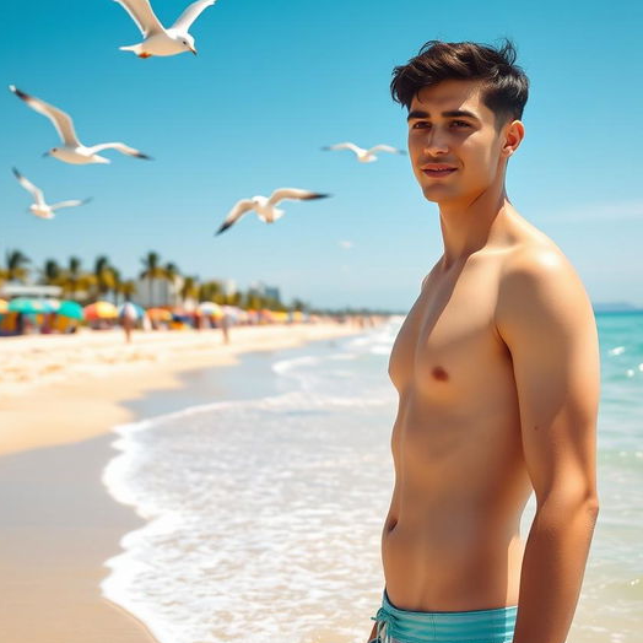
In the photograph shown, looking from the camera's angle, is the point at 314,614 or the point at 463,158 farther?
the point at 314,614

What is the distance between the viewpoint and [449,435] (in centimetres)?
141

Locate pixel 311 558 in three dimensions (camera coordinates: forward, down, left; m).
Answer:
(5.46, 1.63, 0.07)

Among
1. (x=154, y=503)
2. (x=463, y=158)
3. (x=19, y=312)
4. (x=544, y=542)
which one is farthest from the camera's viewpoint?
(x=19, y=312)

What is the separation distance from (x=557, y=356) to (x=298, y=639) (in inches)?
130

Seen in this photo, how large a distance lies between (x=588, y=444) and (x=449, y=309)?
352 mm

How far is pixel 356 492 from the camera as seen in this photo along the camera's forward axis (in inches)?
290

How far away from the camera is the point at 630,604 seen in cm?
446

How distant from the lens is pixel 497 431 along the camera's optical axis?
4.48 feet

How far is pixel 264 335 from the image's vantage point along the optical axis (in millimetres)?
74851

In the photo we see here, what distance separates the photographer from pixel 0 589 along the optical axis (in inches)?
190

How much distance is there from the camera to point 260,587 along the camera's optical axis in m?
4.94

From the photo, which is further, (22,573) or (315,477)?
(315,477)

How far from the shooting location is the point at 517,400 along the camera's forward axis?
1.35 m

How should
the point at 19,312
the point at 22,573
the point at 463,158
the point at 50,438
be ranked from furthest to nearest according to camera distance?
the point at 19,312 → the point at 50,438 → the point at 22,573 → the point at 463,158

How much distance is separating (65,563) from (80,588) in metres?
0.58

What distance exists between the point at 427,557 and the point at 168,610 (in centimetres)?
351

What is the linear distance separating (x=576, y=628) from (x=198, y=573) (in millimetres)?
2401

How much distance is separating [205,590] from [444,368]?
12.9ft

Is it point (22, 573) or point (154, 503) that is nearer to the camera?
point (22, 573)

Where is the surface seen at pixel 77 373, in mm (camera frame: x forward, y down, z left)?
(23118, 1495, 6942)

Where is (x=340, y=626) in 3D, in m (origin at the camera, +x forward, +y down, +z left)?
(4.23, 1.63, -0.10)

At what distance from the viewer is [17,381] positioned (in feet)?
65.3
